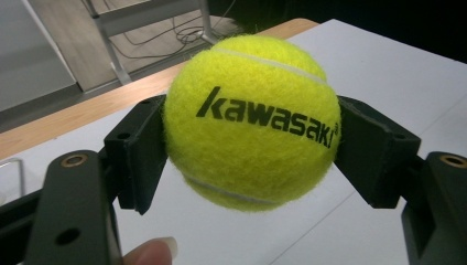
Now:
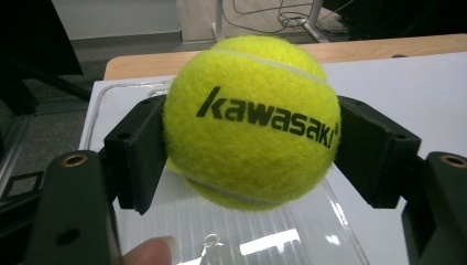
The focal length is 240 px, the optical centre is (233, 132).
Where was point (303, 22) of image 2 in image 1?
[200, 34]
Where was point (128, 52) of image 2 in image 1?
[23, 123]
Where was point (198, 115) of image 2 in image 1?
moved
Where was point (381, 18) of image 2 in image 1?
[262, 11]
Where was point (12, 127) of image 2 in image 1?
out of view
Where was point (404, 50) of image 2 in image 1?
hidden
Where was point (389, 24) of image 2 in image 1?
[270, 15]
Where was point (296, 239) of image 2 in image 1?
out of view
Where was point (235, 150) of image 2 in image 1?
moved
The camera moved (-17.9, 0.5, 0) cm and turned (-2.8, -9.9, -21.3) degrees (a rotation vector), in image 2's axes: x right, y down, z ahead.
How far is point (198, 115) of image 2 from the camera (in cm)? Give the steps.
In image 1: it moved, so can't triangulate
Depth ≈ 6.4 cm
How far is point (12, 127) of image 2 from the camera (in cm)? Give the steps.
In image 1: out of view, so can't triangulate
Depth ≈ 110.2 cm
